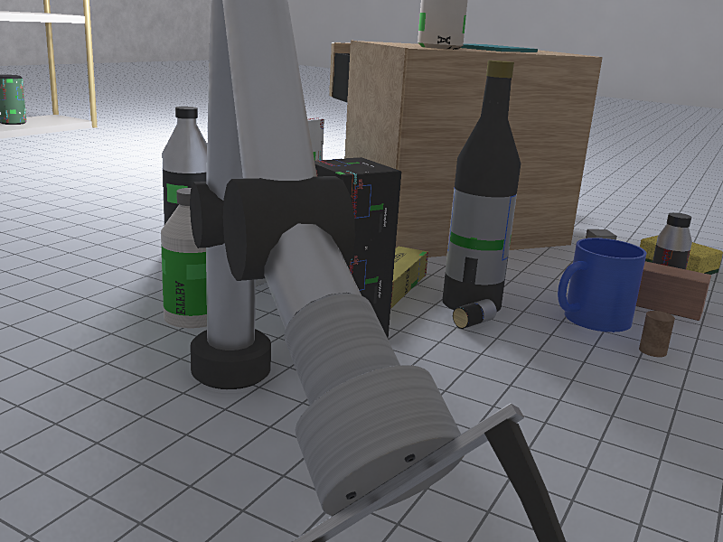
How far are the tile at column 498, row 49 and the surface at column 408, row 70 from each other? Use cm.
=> 17.6 centimeters.
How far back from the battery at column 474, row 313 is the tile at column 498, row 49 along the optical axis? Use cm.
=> 22.8 centimeters.
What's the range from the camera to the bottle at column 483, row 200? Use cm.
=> 83.6 centimeters.
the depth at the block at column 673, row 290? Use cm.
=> 91.5 centimeters.
